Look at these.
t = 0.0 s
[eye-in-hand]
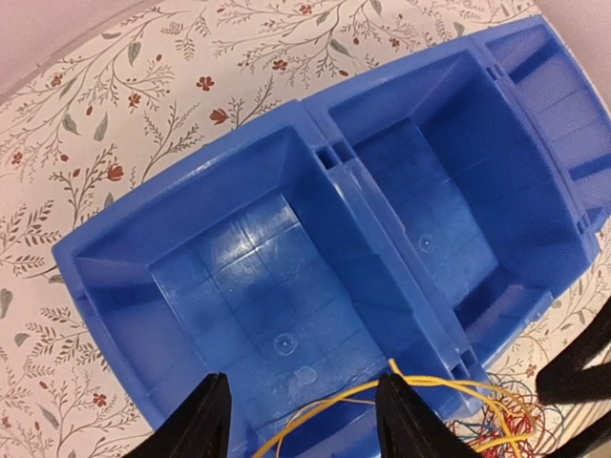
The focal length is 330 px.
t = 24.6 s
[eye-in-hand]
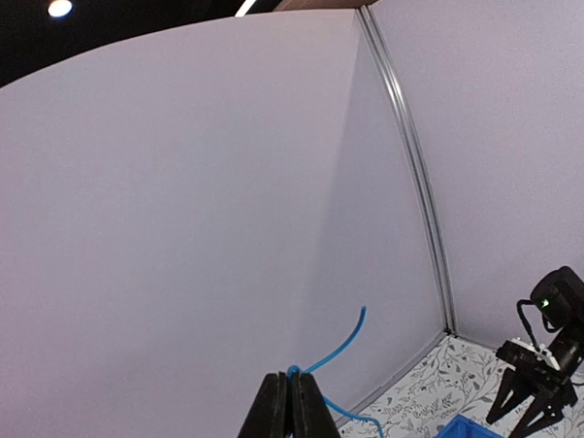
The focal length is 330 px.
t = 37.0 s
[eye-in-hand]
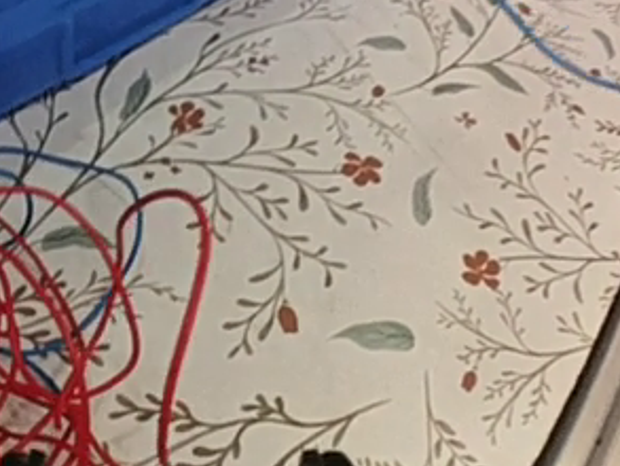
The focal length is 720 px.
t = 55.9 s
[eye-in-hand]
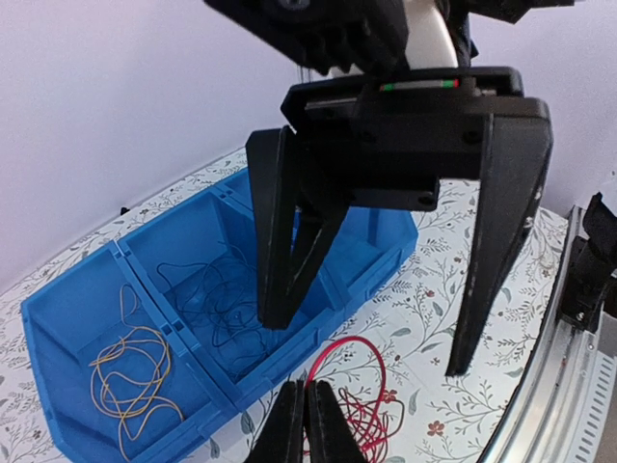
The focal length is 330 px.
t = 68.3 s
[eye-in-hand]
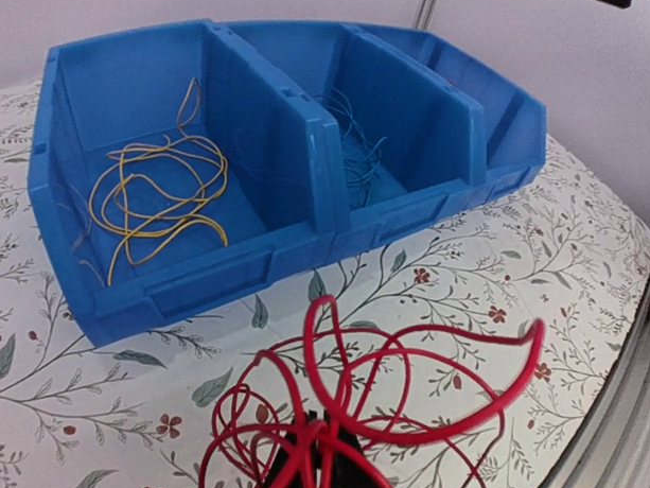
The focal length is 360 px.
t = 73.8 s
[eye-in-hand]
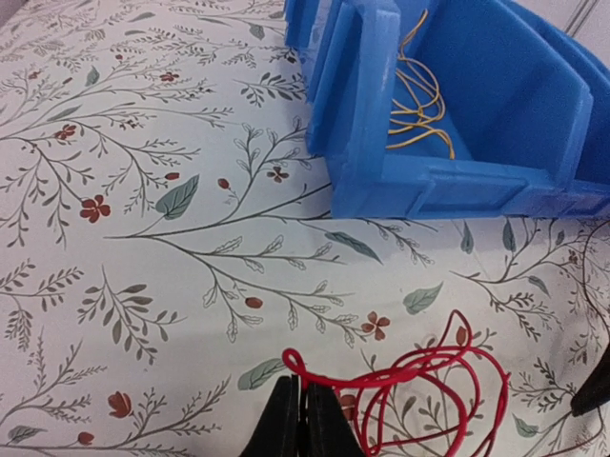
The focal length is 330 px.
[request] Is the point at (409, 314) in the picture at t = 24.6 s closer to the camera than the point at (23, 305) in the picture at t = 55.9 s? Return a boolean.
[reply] false
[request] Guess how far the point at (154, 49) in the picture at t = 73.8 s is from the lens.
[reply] approximately 0.241 m
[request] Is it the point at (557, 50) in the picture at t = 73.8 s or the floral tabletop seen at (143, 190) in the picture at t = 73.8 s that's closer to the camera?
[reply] the floral tabletop seen at (143, 190) in the picture at t = 73.8 s
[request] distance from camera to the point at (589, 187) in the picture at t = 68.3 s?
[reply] approximately 0.485 m
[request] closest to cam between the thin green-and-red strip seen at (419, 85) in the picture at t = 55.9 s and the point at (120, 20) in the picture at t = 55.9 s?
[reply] the thin green-and-red strip seen at (419, 85) in the picture at t = 55.9 s
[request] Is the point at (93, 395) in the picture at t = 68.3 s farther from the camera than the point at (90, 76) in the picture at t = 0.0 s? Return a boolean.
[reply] false
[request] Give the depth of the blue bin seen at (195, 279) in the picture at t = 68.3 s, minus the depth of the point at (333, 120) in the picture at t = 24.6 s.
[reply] -0.508 m
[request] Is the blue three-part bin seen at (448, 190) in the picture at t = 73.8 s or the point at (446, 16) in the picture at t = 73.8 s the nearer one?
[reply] the blue three-part bin seen at (448, 190) in the picture at t = 73.8 s
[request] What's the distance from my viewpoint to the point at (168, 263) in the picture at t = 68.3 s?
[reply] approximately 0.235 m
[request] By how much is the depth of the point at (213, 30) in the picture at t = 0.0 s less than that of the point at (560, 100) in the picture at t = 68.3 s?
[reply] 0.291 m
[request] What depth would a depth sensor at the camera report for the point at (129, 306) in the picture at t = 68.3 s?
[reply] approximately 0.157 m
